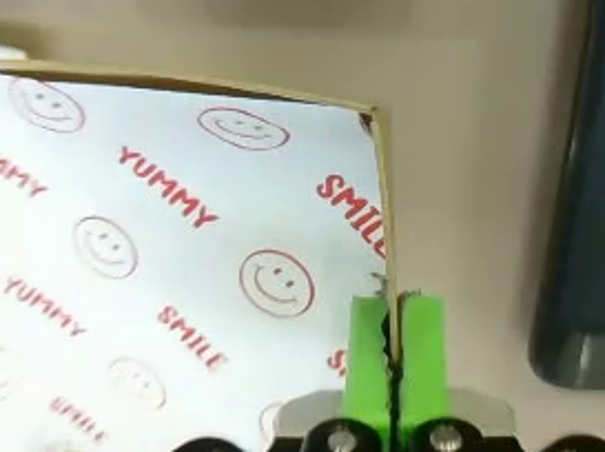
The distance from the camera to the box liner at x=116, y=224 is 0.157 metres.
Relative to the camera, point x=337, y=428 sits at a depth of 0.117 metres.
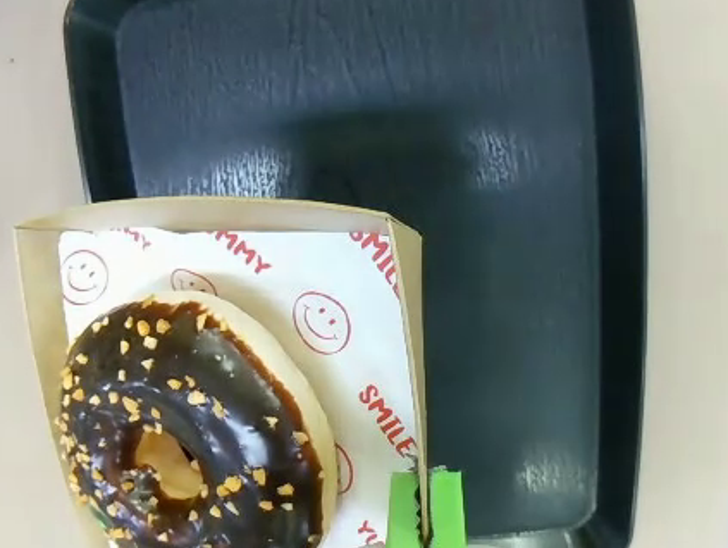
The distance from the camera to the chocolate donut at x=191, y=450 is 0.139 metres.
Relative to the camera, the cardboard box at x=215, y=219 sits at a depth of 0.149 metres.
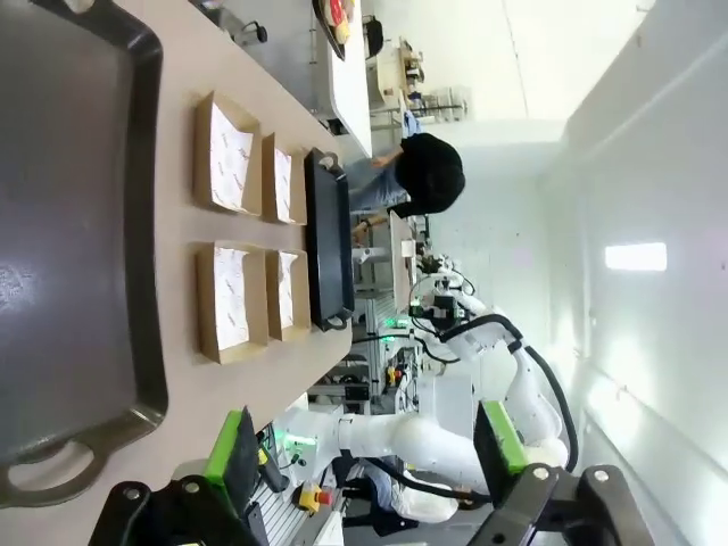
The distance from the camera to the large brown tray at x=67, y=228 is 0.266 metres.
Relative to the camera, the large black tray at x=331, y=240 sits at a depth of 0.985 metres.
